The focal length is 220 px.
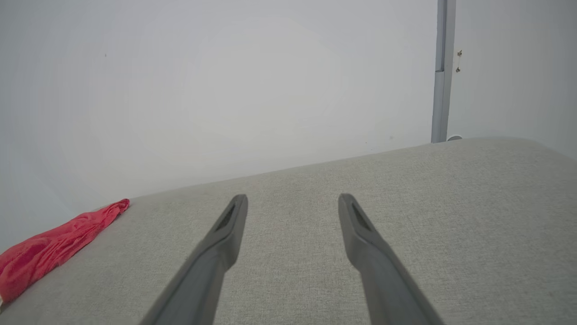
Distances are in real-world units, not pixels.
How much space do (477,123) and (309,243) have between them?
0.65 meters

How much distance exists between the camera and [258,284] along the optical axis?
9.90 inches

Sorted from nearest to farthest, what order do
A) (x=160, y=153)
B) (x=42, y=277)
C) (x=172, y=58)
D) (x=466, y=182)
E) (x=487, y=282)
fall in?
(x=487, y=282) < (x=466, y=182) < (x=42, y=277) < (x=172, y=58) < (x=160, y=153)

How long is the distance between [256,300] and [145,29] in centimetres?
62.1

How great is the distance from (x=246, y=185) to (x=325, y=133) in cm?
27.7

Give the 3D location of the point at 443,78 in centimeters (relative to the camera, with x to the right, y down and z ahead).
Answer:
(39.9, -21.4, 57.1)

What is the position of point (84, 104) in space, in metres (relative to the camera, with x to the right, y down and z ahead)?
(-0.592, -0.167, 0.631)

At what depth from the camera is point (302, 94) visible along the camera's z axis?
56.7 centimetres

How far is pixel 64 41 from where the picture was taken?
0.55 m

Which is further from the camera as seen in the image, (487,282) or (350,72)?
(350,72)

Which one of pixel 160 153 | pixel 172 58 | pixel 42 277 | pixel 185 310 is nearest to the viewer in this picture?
pixel 185 310

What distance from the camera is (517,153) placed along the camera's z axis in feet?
1.15

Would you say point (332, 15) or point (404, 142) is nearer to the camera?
point (332, 15)

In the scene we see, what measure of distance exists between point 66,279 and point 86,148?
1.728 feet

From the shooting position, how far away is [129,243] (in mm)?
381

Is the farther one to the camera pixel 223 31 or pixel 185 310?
pixel 223 31

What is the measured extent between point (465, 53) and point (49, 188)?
4.748 ft

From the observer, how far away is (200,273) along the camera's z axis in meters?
0.07

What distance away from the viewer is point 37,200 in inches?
31.69

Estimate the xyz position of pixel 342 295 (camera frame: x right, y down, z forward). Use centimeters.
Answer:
(5.3, 13.1, 21.9)

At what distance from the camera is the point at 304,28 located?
49.5 cm

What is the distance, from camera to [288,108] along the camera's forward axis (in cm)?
58.9

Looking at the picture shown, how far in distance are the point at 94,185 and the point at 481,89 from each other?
1.27 metres
